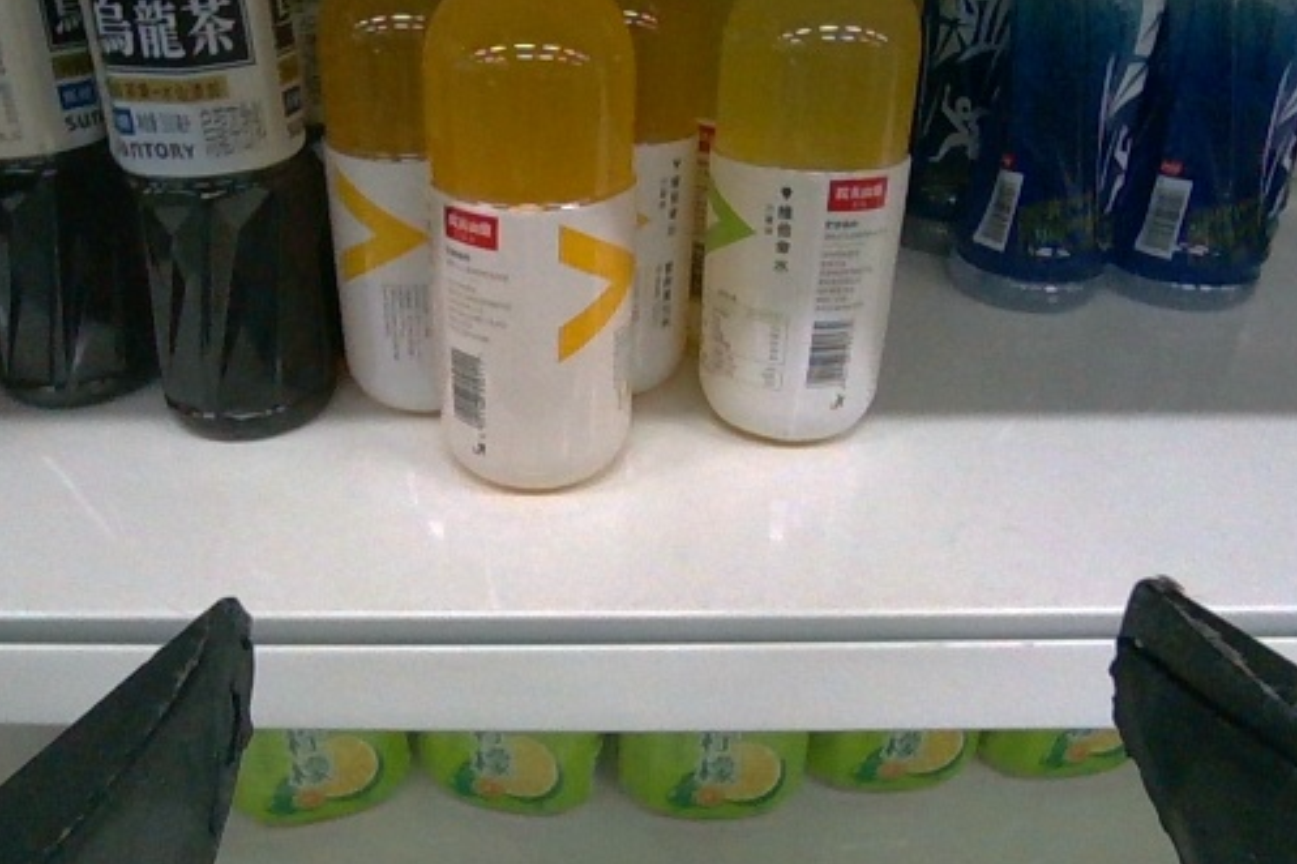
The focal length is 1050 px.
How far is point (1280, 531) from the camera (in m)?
0.336
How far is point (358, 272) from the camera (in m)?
0.358
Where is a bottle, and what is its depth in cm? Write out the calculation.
Pixel: (820, 35)
Endpoints: (716, 147), (906, 164)
Span in pixels = sqrt((906 - 716)^2 + (164 - 147)^2) = 191 px
Real span: about 6.0 cm
Depth = focal length * real span / span in pixels = 1050 * 6.0 / 191 = 33.0 cm
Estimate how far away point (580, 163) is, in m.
0.294
